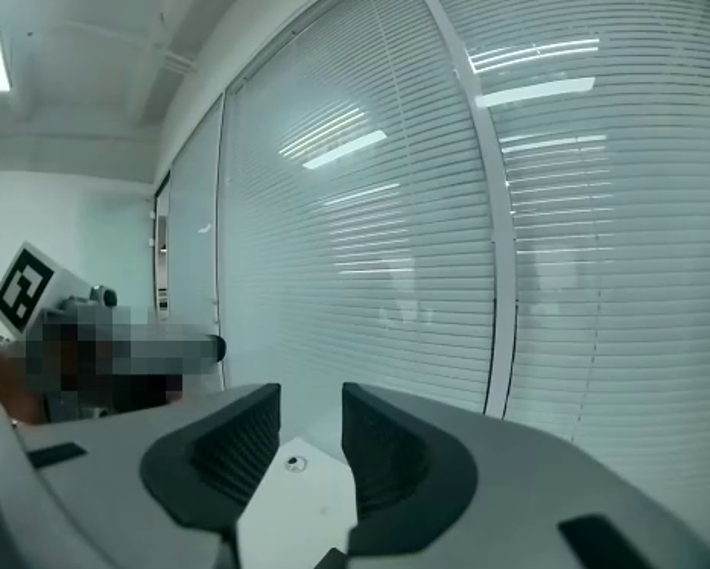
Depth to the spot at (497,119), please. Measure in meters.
0.369 metres.
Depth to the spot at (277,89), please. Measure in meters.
0.709 metres.
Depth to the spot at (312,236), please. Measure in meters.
0.641 metres.
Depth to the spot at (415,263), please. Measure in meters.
0.491 metres.
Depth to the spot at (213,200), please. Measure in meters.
0.993 metres.
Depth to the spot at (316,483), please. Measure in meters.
0.486 metres.
